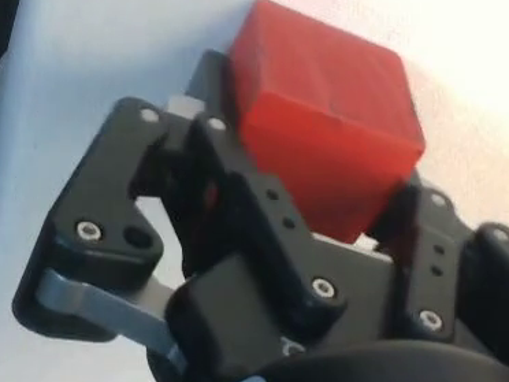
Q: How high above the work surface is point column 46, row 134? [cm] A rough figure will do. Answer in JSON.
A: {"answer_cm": 0}
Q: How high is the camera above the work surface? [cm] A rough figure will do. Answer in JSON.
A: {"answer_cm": 23}
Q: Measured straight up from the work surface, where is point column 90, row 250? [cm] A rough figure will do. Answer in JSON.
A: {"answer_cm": 12}
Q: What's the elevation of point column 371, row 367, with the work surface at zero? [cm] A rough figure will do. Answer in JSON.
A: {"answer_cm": 15}
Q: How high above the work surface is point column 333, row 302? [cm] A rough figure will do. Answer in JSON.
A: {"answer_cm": 13}
